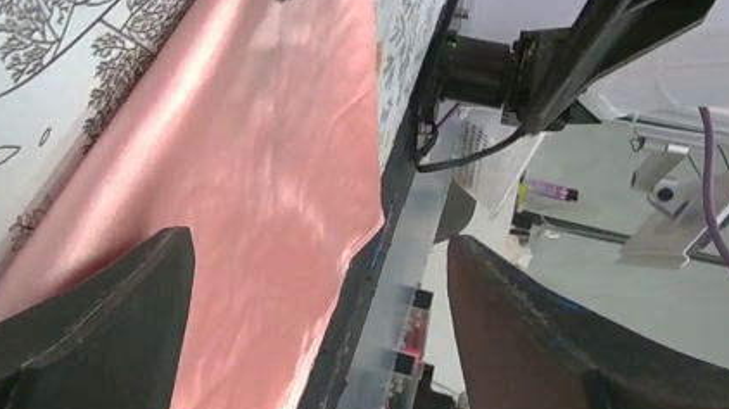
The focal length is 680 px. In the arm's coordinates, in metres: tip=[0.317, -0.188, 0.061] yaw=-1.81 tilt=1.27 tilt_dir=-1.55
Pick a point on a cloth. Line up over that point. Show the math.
Cloth: pixel (242, 140)
Spot straight below the gripper: (147, 208)
Gap right in the image ≈ 0.055 m
Gap up in the image ≈ -0.016 m (measured parallel to the ground, though from here the point appears above the landing spot)
Image right, in the arm's axes = (cos(yaw), sin(yaw)) = (cos(-1.81), sin(-1.81)) = (-0.237, -0.972)
Image up, in the arm's axes = (-sin(yaw), cos(yaw)) = (0.972, -0.237)
Move = gap right × image right + gap up × image up = 0.055 × (-0.237, -0.972) + (-0.016) × (0.972, -0.237) = (-0.029, -0.050) m
Target = tip + move = (0.317, -0.188) + (-0.029, -0.050) = (0.288, -0.238) m
Distance to move = √((-0.029)² + (-0.050)²) = 0.058 m
Already lined up (within 0.02 m)? 0.058 ≥ 0.02, so no
